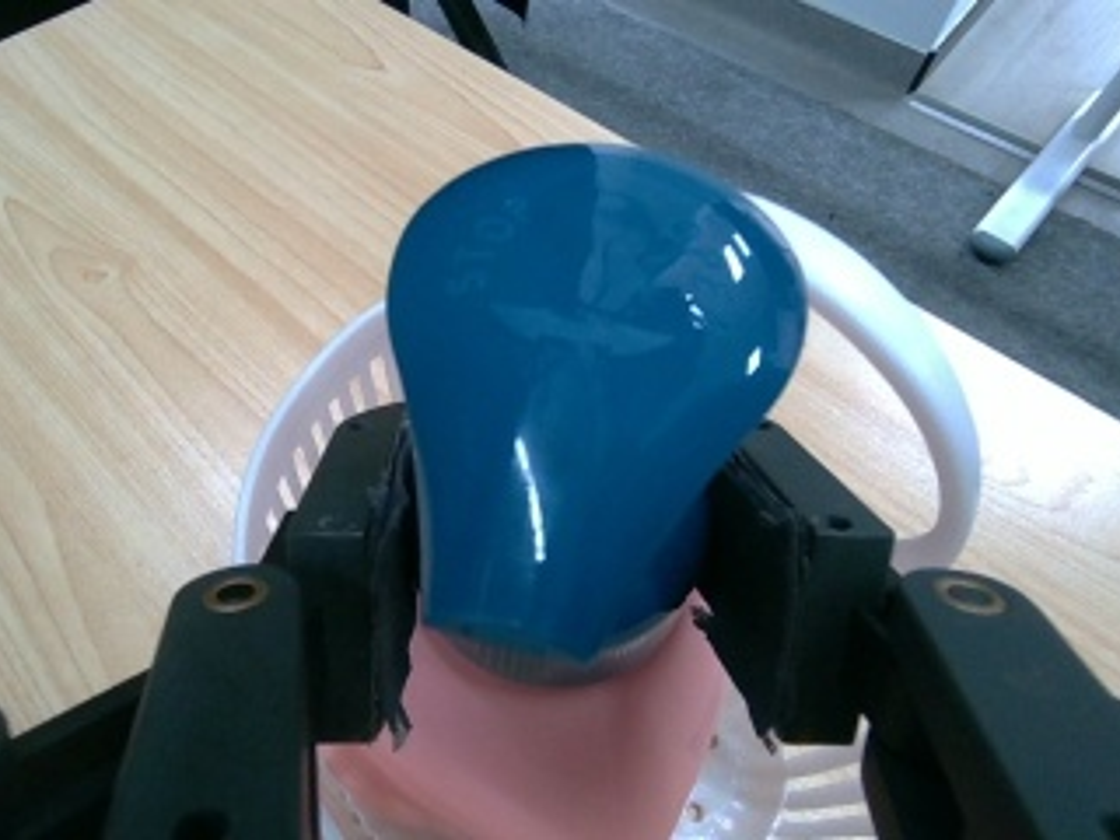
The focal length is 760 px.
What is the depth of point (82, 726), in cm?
6.3
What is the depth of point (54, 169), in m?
0.316
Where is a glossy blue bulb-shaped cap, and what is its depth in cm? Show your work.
Pixel: (596, 302)
Edges: (411, 404), (771, 404)
Size in pixels = 771 - 411 = 360 px
Actual size ~ 3.7 cm
Distance = focal length * actual size / size in pixels = 760 * 3.7 / 360 = 7.8 cm
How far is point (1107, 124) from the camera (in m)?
1.224
